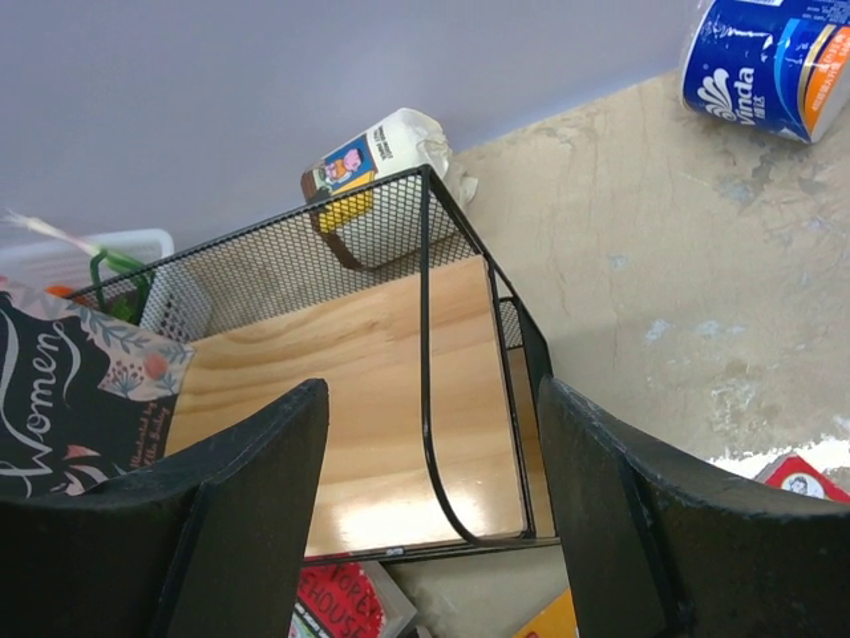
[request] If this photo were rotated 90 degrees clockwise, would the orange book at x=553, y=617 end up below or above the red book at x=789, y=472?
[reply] Above.
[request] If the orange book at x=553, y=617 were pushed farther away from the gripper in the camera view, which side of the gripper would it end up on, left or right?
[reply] Right.
